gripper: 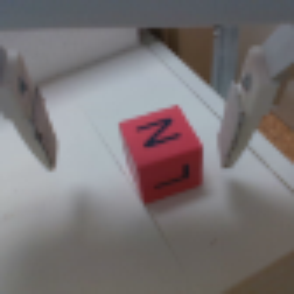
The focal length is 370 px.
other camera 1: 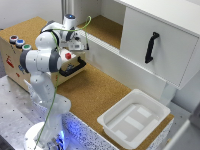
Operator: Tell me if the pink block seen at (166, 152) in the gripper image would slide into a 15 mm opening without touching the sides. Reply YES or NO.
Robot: NO.
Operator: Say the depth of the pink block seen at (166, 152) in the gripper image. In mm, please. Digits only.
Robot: 178
